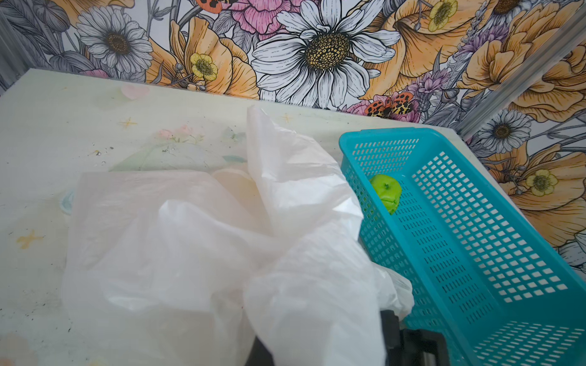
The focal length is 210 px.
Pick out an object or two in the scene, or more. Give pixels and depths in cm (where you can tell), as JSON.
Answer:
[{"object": "green apple", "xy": [385, 191], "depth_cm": 37.1}, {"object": "bag", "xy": [183, 240]}, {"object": "teal mesh basket", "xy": [390, 133]}]

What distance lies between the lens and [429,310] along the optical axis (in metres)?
0.25

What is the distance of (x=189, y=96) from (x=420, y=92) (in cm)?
63.1

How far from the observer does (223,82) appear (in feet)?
1.69

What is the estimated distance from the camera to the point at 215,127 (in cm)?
44.3

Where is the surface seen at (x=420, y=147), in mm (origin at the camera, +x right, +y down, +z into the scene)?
(275, -73, 474)

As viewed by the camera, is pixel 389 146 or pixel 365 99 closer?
pixel 389 146

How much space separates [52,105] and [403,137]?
66.5cm

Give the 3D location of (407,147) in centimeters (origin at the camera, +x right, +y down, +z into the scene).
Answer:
(24.1, -7.2, 46.1)

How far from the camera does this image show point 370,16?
0.46 meters

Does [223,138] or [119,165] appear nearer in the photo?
[119,165]

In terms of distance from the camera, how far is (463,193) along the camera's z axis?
0.43 meters

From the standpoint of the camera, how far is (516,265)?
1.227 feet

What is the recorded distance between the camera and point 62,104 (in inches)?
14.55

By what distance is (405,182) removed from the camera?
504mm

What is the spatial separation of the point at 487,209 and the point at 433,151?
0.14 meters

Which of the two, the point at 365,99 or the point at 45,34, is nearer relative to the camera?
the point at 45,34

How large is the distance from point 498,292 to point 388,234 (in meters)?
0.27
